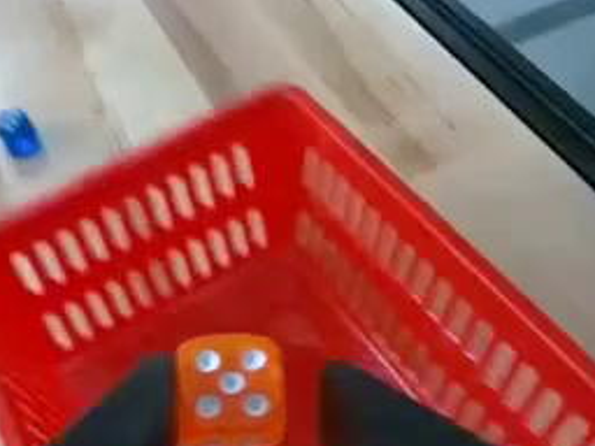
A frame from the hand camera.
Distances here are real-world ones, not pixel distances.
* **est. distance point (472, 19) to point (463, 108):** 5.5cm
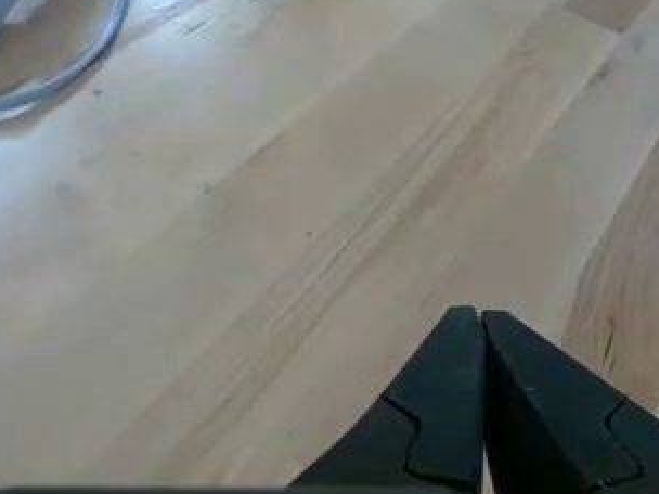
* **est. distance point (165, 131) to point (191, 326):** 9.5cm
